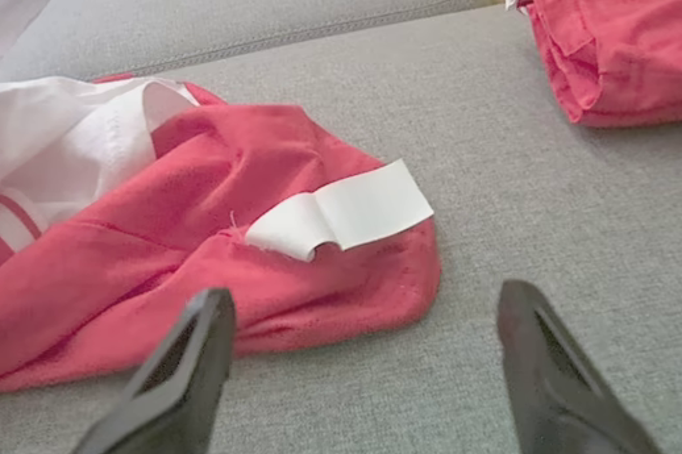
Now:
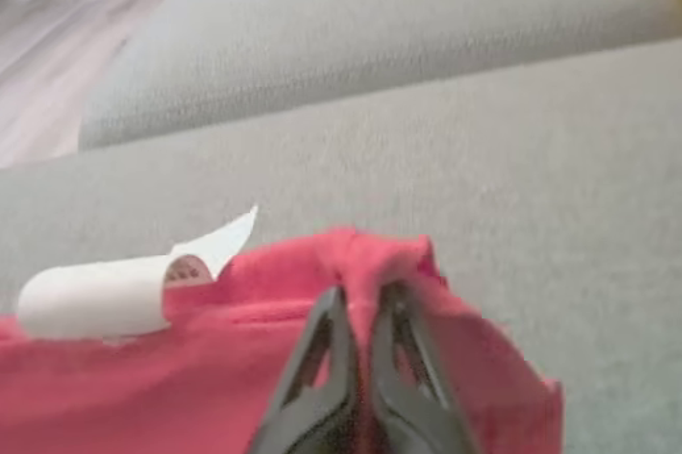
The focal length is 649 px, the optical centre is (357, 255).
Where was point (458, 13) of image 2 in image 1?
[317, 3]
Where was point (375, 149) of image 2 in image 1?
[262, 72]
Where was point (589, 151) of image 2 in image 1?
[413, 59]
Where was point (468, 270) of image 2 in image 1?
[336, 119]
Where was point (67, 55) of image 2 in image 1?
out of view
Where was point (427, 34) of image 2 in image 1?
[293, 19]
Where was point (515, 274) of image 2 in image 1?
[366, 119]
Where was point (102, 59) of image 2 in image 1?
out of view
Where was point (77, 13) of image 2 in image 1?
out of view
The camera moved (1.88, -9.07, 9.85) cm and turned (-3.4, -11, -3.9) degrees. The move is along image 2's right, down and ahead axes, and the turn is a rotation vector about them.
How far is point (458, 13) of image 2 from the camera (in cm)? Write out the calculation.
In image 1: (317, 3)
Lens distortion: small
Without the rotation = (317, 3) rotated by (3.4, 11, 3.9) degrees = (462, -43)
Parallax in y = -43 - 13 = -56 px
Pixels from centre = -43 - 255 = -298 px
Depth = (focal length × move down - pixels from centre × move ahead) / parallax = (649 × (-9.07) - (-298) × 9.85) / (-56) = (-5886.43 - (-2935.3)) / (-56) = -2951.13 / (-56) = 52.7 cm
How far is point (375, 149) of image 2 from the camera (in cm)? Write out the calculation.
In image 1: (262, 72)
Lens distortion: small
Without the rotation = (262, 72) rotated by (3.4, 11, 3.9) degrees = (401, 29)
Parallax in y = 29 - 149 = -120 px
Pixels from centre = 29 - 255 = -226 px
Depth = (focal length × move down - pixels from centre × move ahead) / parallax = (649 × (-9.07) - (-226) × 9.85) / (-120) = (-5886.43 - (-2226.1)) / (-120) = -3660.33 / (-120) = 30.5 cm
